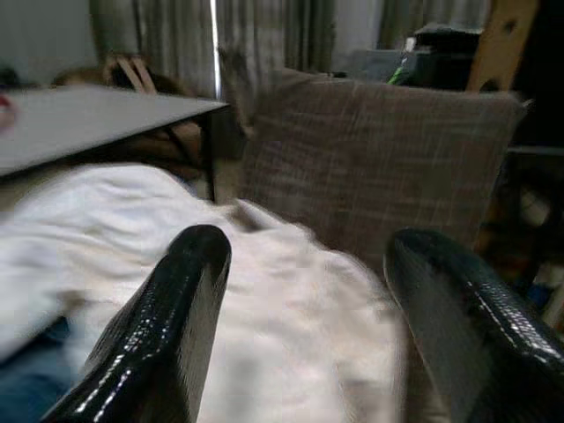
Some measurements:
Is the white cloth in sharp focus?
No, the white cloth looks blurry.
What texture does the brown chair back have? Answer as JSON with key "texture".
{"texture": "woven fabric"}
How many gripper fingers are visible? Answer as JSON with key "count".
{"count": 2}
Please report the distance between the lens and the white clothes seen at (291, 353). Report lengths in centimetres.
It's 22.7 cm away.
Compute the depth of the spot at pixel (37, 364) in camera coordinates. Report lengths in centimetres.
Estimated at 20.9 cm.
